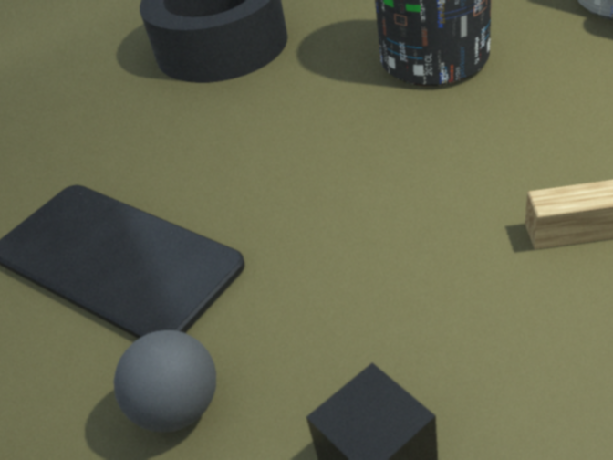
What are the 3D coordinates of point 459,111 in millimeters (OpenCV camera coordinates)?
(111, -86, 527)

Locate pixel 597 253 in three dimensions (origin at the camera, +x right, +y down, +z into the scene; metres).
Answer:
(0.166, 0.013, 0.411)

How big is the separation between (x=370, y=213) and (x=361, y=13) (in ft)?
0.861

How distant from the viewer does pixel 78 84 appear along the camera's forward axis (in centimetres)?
63.2

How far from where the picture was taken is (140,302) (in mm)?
427

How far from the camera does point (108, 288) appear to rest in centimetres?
43.9

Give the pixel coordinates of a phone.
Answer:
[119, 262]

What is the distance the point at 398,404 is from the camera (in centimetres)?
31.6

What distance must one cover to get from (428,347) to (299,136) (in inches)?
8.26

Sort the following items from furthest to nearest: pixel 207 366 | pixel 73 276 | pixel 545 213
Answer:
1. pixel 73 276
2. pixel 545 213
3. pixel 207 366

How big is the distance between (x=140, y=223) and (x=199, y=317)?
0.091 m

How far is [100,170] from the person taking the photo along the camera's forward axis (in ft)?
1.768

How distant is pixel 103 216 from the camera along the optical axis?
48.7 centimetres

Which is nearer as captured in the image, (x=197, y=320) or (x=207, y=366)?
(x=207, y=366)

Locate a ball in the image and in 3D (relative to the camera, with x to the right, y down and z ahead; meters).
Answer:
[165,381], at (-0.064, 0.069, 0.340)

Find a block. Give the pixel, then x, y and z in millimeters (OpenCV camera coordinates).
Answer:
(585, 213), at (155, -9, 401)

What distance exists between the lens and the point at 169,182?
517 mm

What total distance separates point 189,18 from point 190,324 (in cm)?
27.9

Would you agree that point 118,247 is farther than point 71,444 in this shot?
Yes

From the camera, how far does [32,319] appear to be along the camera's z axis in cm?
44.1
